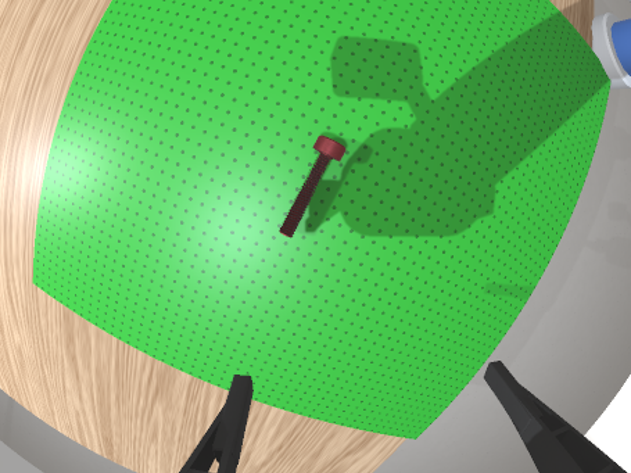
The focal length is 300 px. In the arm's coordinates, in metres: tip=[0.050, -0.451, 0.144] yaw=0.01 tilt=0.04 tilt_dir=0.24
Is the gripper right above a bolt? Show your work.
Bolt: at (298, 208)
Spot straight below the gripper: (336, 264)
Offset right in the image ~ -0.027 m
Offset up in the image ~ 0.041 m
Image right, in the arm's axes = (cos(yaw), sin(yaw)) = (cos(0.01), sin(0.01)) = (1.000, 0.010)
Image up, in the arm's axes = (-sin(yaw), cos(yaw)) = (-0.010, 1.000)
Move = offset right * image right + offset up * image up = -0.027 * (1.000, 0.010) + 0.041 * (-0.010, 1.000) = (-0.027, 0.041) m
Goal = tip + move = (0.050, -0.451) + (-0.027, 0.041) = (0.023, -0.410) m
Distance to move = sqrt((-0.027)**2 + 0.041**2) = 0.049 m
Lined up (within 0.02 m)? 0.049 >= 0.02, so no
